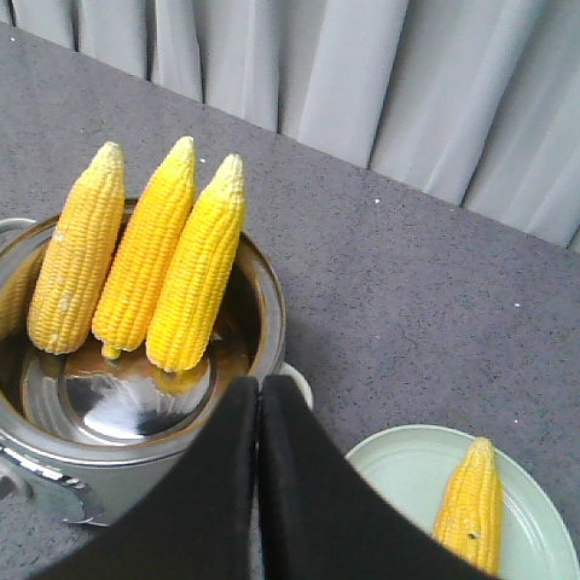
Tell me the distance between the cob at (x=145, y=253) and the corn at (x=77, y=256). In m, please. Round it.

They're about 0.05 meters apart.

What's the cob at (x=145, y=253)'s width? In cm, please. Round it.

Around 4 centimeters across.

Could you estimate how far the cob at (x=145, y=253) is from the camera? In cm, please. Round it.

Depth: 47 centimeters.

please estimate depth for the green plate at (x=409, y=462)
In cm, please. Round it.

I'd estimate 51 centimeters.

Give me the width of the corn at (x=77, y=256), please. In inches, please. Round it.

Close to 2 inches.

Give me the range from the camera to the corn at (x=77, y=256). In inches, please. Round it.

I'd say 18 inches.

